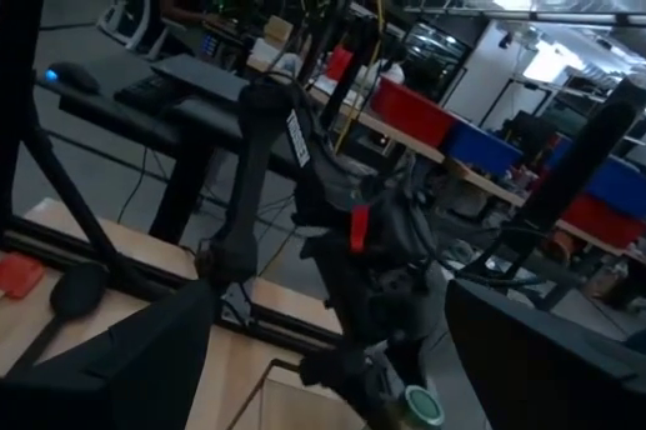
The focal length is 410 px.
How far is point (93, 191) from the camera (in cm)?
230.2
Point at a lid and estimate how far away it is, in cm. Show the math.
Pixel: (425, 406)
Endpoints: (405, 397), (443, 418)
Size in the image = sqrt((443 - 405)^2 + (418 - 397)^2) = 43 px
Actual size: about 4.2 cm
Depth = focal length * actual size / size in the image = 410 * 4.2 / 43 = 40.0 cm
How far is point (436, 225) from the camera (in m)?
2.47
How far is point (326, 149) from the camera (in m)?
0.52
